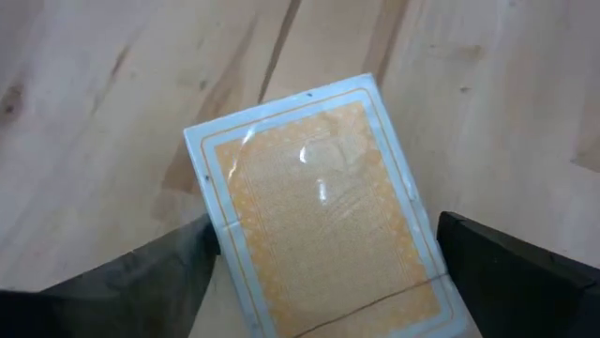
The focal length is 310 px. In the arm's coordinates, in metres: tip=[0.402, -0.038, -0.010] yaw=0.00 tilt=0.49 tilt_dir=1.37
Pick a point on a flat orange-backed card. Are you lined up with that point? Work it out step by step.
Flat orange-backed card: pixel (319, 207)
Where the gripper would land: (330, 225)
Error right in the image ≈ -0.007 m
Error up in the image ≈ 0.006 m
Image right, in the arm's axes = (cos(yaw), sin(yaw)) = (cos(0.00), sin(0.00)) = (1.000, 0.000)
Image up, in the arm's axes = (-sin(yaw), cos(yaw)) = (0.000, 1.000)
Move = error right * image right + error up * image up = -0.007 * (1.000, 0.000) + 0.006 * (0.000, 1.000) = (-0.007, 0.006) m
New position = tip + move = (0.402, -0.038) + (-0.007, 0.006) = (0.395, -0.032) m
Length of the move = sqrt((-0.007)^2 + 0.006^2) = 0.009 m
Lined up (within 0.02 m)? 0.009 < 0.02, so yes
